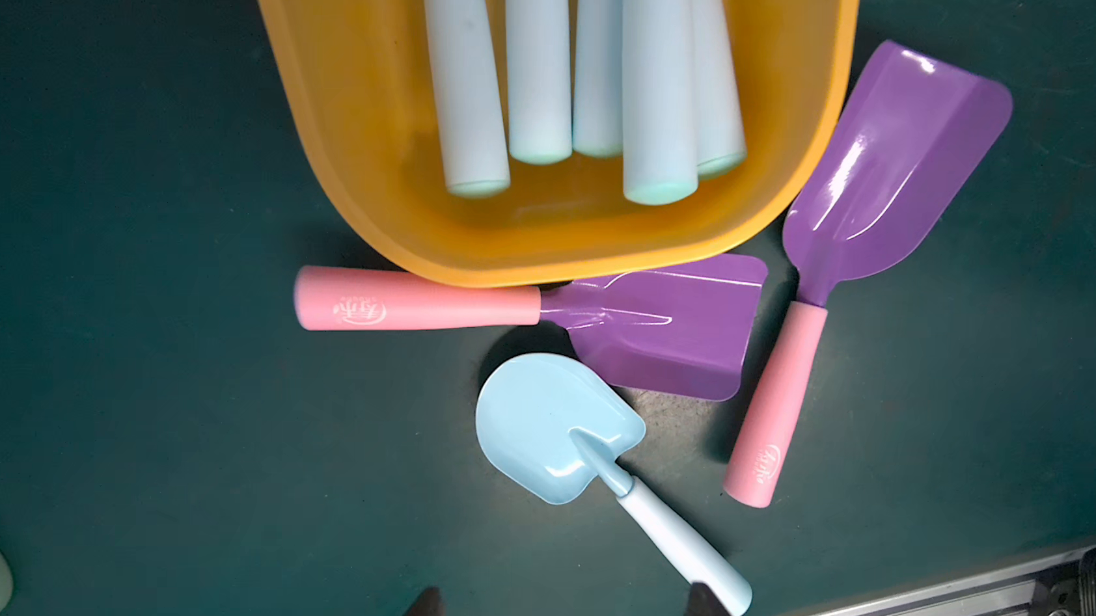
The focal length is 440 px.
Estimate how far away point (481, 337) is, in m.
0.22
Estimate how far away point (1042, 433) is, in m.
0.28
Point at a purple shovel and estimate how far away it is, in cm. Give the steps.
Location: (658, 326)
Opposite edges: (336, 268), (750, 331)
Apparent size = sqrt((750 - 336)^2 + (331 - 268)^2) = 419 px
Physical size: about 19.3 cm
Depth = focal length * physical size / apparent size = 440 * 19.3 / 419 = 20.3 cm
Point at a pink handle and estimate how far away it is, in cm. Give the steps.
Location: (770, 418)
Opposite edges: (742, 503), (808, 304)
Apparent size = sqrt((808 - 742)^2 + (503 - 304)^2) = 210 px
Physical size: about 10.5 cm
Depth = focal length * physical size / apparent size = 440 * 10.5 / 210 = 22.0 cm
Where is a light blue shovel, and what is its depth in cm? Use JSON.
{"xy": [558, 427], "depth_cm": 23.5}
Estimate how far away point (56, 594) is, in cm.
26.1
